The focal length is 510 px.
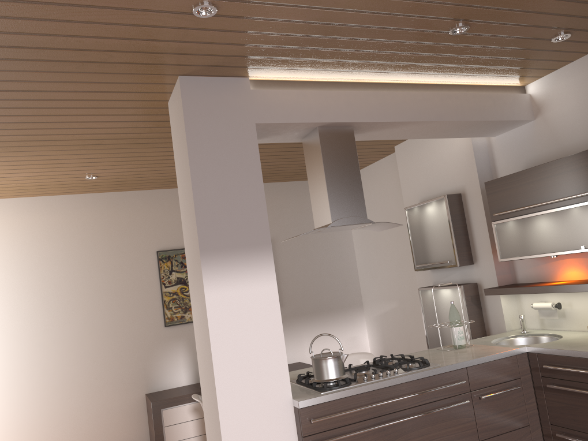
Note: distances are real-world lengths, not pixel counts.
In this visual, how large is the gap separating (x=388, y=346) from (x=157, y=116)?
150 inches

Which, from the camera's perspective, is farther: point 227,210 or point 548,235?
point 548,235

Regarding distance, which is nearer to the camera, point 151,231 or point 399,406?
point 399,406

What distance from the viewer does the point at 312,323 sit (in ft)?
19.6

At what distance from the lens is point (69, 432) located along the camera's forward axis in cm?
488

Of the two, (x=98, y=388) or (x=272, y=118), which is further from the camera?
(x=98, y=388)

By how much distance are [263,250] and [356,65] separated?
120cm

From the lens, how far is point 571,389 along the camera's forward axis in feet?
9.66

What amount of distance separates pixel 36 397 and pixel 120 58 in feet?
12.3

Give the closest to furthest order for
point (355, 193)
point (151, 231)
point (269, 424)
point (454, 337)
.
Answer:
point (269, 424) → point (355, 193) → point (454, 337) → point (151, 231)

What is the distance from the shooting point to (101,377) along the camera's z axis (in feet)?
16.6

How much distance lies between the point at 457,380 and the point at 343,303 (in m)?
3.16

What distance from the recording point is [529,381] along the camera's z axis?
323 centimetres

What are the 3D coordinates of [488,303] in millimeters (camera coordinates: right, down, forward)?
(1559, 669, 4104)

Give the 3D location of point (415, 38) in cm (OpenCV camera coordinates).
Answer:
(64, -97, 272)

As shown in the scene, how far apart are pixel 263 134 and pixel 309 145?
12.5 inches

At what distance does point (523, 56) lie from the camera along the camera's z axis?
10.5ft

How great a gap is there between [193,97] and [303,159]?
2.43 meters

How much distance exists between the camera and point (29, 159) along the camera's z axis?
3.85 metres

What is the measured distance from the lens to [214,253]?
2.69 m

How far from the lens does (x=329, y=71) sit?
2.99 metres

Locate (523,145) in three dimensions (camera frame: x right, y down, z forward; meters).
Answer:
(1.72, -0.56, 3.84)

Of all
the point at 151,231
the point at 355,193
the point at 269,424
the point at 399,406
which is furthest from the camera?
the point at 151,231
